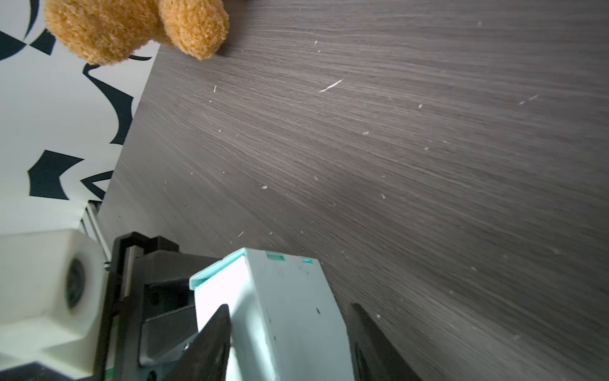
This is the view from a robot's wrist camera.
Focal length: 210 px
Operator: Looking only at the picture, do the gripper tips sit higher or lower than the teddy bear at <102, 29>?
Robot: lower
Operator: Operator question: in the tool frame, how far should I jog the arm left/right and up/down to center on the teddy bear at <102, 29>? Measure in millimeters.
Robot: left: 213 / up: 135
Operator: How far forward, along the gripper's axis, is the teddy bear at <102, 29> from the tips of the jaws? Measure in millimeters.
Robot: 239
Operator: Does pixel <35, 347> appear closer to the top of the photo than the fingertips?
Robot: no
